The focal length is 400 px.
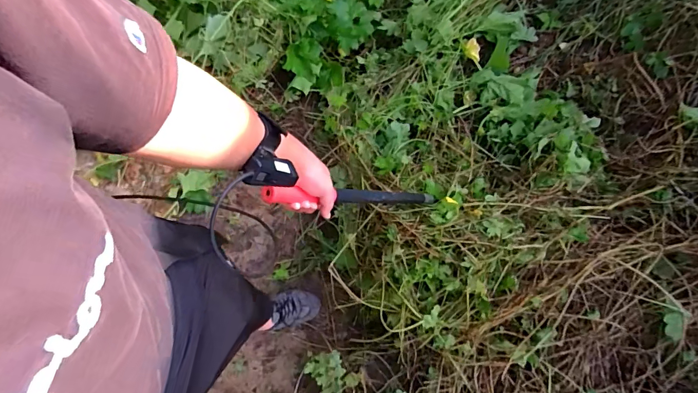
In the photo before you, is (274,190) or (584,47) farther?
(584,47)

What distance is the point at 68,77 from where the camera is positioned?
0.236 meters

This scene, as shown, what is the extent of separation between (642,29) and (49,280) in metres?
1.541

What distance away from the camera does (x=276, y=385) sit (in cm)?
116.4

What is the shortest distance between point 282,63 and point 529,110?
88.5cm

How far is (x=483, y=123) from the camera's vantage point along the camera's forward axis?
48.21 inches

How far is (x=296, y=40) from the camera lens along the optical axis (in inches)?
57.87

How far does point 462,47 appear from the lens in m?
1.303

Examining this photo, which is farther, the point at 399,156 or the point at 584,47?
the point at 584,47

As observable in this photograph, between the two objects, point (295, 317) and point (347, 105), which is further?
point (347, 105)

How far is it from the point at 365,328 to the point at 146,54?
41.41 inches

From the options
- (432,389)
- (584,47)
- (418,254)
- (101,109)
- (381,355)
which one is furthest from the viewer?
(584,47)

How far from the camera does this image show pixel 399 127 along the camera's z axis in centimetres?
120.6

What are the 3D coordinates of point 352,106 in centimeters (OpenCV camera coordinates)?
(1.2, -29.7, 133.4)

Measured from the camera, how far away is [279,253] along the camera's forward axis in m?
1.333

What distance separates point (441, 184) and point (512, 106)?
1.275ft

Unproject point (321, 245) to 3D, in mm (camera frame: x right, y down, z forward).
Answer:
(-89, 160, 1314)

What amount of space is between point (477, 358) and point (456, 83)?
0.814 m

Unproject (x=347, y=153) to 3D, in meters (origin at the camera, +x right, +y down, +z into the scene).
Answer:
(-0.005, -0.125, 1.174)

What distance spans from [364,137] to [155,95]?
86.3cm

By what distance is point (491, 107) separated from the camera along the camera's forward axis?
123.4 centimetres

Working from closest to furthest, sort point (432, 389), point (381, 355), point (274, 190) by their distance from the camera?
point (274, 190) → point (432, 389) → point (381, 355)

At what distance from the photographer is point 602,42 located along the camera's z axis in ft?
4.141
